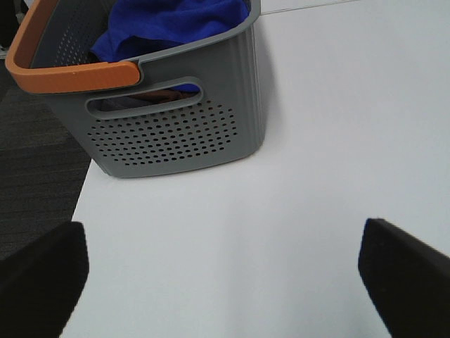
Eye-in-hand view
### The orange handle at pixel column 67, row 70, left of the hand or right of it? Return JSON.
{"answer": "left"}

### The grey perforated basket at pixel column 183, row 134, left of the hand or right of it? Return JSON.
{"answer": "left"}

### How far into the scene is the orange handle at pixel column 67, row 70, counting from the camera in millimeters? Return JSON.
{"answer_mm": 316}

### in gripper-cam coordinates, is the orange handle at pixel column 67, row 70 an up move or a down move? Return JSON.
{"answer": "up"}

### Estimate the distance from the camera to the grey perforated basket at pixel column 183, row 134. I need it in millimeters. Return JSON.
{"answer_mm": 404}

